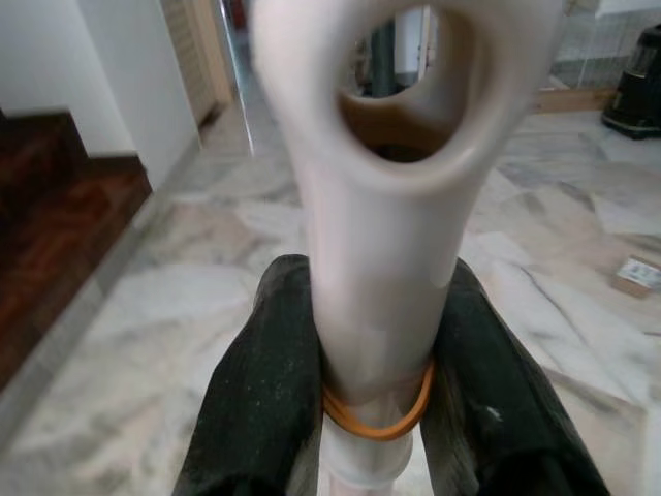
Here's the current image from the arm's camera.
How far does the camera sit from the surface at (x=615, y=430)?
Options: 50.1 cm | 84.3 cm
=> 84.3 cm
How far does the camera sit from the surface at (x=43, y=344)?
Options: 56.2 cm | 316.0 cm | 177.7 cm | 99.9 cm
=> 99.9 cm
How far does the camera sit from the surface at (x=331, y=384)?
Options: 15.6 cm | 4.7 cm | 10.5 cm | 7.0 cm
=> 7.0 cm
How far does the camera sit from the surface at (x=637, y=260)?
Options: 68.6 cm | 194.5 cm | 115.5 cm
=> 115.5 cm
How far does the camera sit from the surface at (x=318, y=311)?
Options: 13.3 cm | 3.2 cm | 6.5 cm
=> 6.5 cm
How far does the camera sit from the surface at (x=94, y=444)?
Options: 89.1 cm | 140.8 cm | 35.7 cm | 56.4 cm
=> 89.1 cm
